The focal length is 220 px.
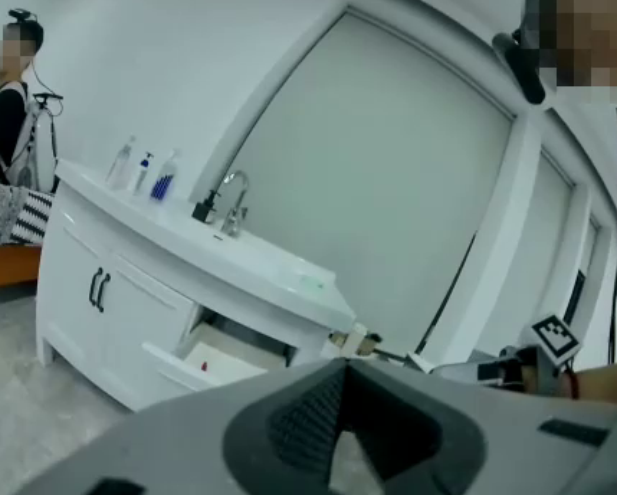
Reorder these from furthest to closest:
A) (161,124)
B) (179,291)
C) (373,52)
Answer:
(373,52) > (161,124) > (179,291)

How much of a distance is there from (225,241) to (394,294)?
938 millimetres

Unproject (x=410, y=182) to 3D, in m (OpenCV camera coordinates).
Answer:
(0.583, -0.390, 1.145)

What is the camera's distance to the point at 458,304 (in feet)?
3.603

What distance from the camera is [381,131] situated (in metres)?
1.127

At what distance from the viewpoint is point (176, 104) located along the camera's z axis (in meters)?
0.933

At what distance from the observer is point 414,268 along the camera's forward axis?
1.172 metres

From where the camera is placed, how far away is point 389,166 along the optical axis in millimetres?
1137

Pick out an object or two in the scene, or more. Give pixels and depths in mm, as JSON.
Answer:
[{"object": "sink counter", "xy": [202, 248], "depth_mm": 470}, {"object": "drawer", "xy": [210, 354], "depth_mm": 531}]

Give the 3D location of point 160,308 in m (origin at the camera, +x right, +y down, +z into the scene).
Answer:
(-0.382, 0.151, 0.509)

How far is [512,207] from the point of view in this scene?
3.240 feet

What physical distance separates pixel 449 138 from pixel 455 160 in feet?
0.492

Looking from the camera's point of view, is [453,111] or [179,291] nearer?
[179,291]

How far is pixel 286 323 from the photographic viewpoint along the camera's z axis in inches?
20.16

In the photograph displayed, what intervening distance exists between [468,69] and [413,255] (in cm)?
146.6

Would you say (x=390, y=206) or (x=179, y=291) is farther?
(x=390, y=206)

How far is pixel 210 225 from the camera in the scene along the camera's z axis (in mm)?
889

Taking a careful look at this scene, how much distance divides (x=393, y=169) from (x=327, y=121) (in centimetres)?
46.0
